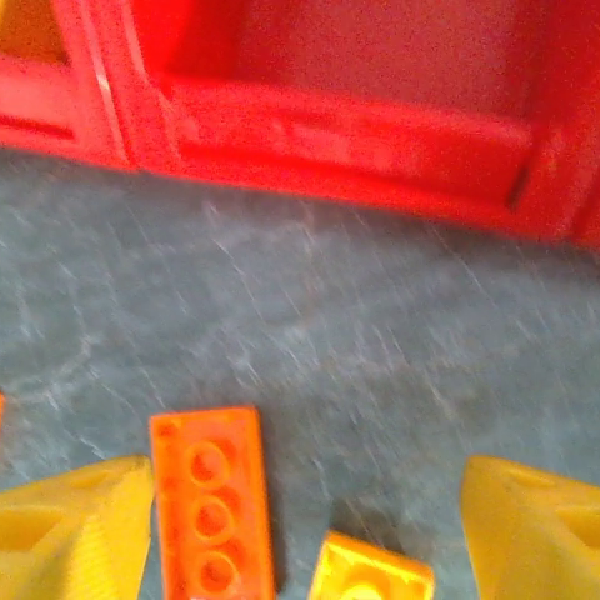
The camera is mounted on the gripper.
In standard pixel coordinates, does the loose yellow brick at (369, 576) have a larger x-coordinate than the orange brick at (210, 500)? yes
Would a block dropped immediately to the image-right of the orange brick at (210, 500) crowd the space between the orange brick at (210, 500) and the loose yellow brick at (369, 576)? yes
